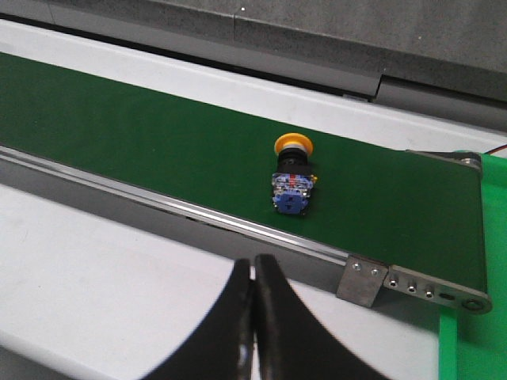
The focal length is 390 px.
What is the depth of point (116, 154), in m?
0.397
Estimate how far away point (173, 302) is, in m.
0.366
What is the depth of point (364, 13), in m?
0.588
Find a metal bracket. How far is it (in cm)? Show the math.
Pixel: (363, 276)
Endpoints: (343, 274), (380, 287)
Span in the image = √((380 − 343)² + (287 − 274)²) = 39 px
Actual span ≈ 3.3 cm
Depth = focal length × actual span / span in the image = 390 × 3.3 / 39 = 33.0 cm
